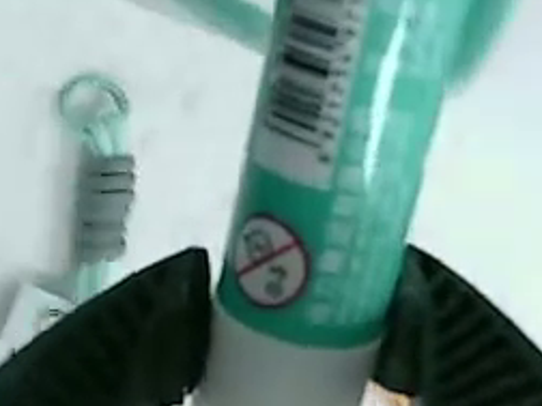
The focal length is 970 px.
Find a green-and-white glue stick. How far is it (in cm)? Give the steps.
Pixel: (360, 54)
Opposite edges: (259, 101), (429, 140)
Size in pixels = sqrt((429 - 259)^2 + (140 - 101)^2) = 174 px
Physical size ≈ 2.1 cm
Distance from the camera = focal length * physical size / size in pixels = 970 * 2.1 / 174 = 11.7 cm
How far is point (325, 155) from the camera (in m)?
0.116
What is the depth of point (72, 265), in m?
0.352
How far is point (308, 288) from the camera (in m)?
0.122
